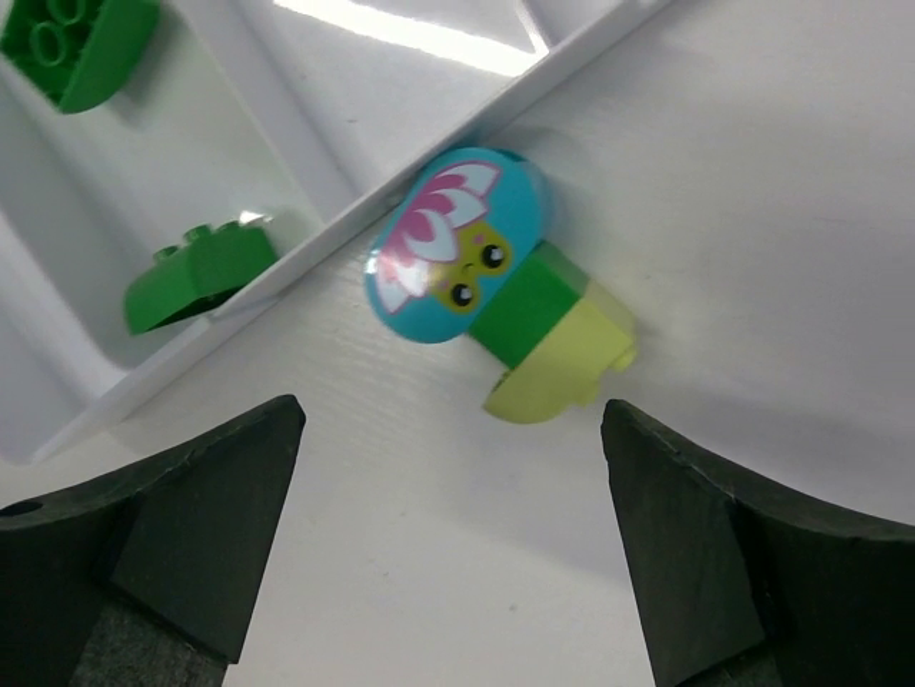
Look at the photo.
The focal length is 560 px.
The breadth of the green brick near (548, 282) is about 18 mm.
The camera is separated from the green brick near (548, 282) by 162 mm.
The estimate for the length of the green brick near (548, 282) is 38 mm.
